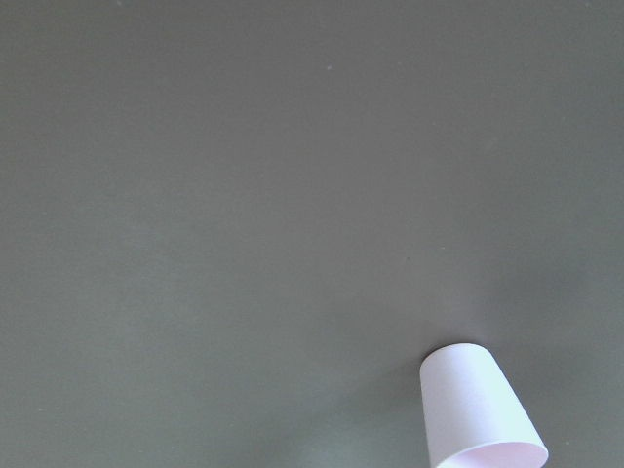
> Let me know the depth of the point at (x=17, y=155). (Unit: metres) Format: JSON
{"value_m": 0.224}
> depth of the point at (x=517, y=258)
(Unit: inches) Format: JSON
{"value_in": 11.5}
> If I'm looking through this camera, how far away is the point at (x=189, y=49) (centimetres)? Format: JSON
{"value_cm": 19.7}
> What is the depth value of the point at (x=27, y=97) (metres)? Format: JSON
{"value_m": 0.206}
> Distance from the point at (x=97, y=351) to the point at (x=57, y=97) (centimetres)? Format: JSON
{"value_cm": 19.4}
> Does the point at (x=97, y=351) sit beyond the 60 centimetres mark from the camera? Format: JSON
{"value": false}
